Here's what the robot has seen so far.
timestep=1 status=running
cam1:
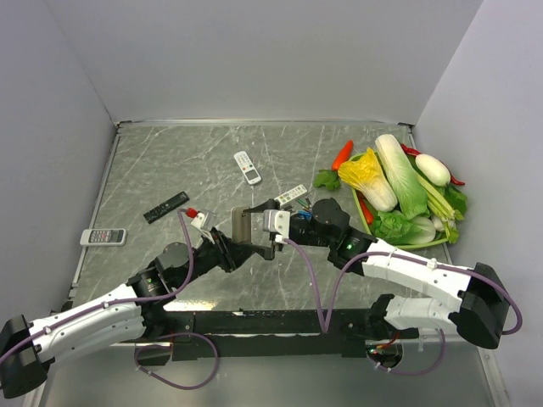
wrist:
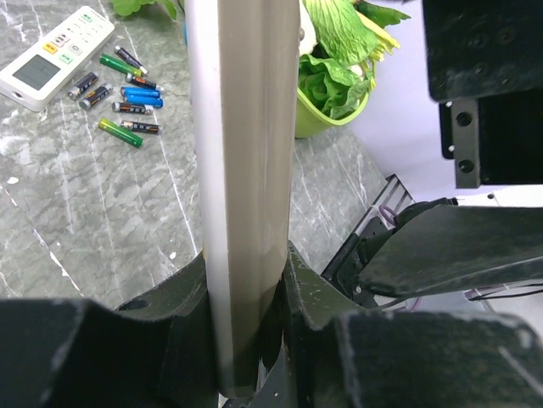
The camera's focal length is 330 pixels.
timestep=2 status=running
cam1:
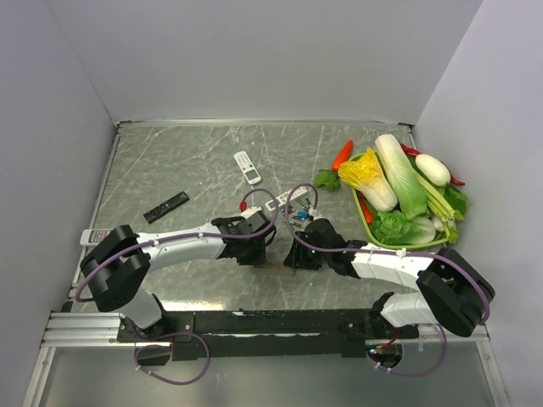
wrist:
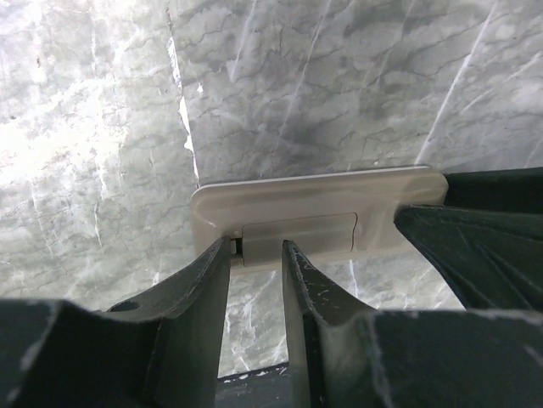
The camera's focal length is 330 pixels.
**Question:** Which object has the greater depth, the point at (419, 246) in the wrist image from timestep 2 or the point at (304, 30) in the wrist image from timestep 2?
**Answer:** point at (419, 246) in the wrist image from timestep 2

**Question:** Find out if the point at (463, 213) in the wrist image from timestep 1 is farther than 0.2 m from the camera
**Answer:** no

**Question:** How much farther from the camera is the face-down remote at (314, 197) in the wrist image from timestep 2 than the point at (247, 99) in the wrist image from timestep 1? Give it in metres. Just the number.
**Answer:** 0.091

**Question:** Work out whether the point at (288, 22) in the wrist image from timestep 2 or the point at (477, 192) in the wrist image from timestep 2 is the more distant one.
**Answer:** point at (477, 192) in the wrist image from timestep 2

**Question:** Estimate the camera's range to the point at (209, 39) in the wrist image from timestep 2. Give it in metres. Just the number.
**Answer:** 0.130

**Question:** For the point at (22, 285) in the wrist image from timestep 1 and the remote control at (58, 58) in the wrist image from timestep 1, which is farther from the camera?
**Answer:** remote control at (58, 58) in the wrist image from timestep 1

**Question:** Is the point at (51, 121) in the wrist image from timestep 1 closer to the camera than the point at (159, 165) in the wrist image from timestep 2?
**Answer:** no

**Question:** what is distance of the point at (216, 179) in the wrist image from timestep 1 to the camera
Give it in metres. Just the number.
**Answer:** 0.070

